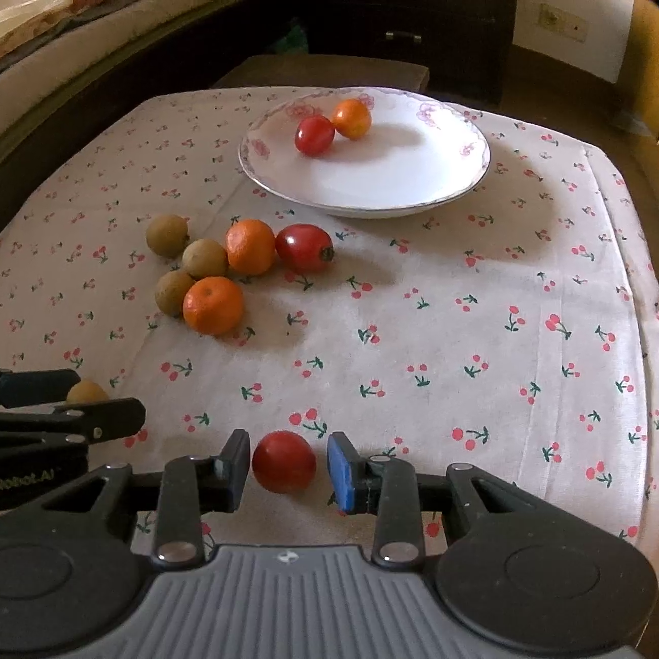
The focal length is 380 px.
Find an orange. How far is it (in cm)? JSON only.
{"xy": [214, 300], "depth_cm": 20.0}
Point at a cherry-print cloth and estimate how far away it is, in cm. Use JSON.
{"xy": [496, 330], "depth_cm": 19.1}
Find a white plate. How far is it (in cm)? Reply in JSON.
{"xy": [423, 154], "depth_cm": 26.0}
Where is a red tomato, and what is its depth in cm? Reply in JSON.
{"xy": [285, 463], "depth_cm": 13.3}
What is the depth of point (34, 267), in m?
0.276
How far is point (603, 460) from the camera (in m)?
0.143
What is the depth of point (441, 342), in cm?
19.3
